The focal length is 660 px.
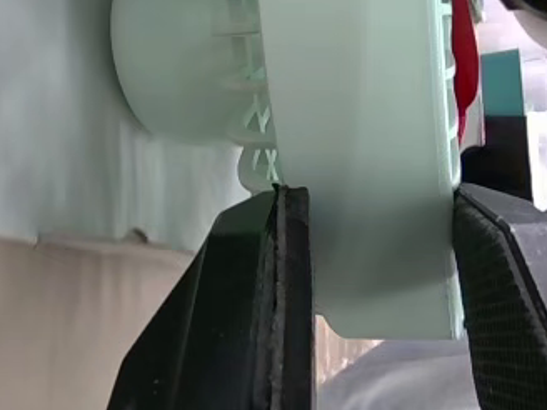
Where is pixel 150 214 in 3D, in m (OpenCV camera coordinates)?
(-0.028, 0.002, 0.155)

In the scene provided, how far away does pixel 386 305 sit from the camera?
10.5 centimetres

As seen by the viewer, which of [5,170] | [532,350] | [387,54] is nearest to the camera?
[532,350]

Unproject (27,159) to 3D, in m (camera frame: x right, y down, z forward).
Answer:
(-0.042, -0.008, 0.118)

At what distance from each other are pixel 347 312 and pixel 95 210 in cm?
5.7

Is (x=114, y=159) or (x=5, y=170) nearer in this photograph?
(x=5, y=170)

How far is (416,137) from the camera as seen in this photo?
90mm

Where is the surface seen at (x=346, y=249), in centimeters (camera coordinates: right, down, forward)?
(1.1, 0.7, 10.1)

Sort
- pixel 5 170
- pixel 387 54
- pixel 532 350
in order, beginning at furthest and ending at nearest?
pixel 5 170 > pixel 387 54 > pixel 532 350

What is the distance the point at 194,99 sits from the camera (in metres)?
0.14

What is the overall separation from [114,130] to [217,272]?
0.08 meters

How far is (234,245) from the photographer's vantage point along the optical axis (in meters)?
0.08

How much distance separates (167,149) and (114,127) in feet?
0.07

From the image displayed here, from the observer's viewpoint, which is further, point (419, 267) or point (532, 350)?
point (419, 267)

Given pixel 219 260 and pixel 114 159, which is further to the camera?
pixel 114 159

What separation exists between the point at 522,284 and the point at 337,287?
4.2 centimetres

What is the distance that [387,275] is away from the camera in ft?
0.34

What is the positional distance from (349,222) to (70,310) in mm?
61

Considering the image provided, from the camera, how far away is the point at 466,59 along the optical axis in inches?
4.02

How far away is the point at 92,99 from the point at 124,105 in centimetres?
1.2

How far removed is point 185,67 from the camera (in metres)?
0.14

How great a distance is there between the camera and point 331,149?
0.09 m

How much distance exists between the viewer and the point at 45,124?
0.400ft
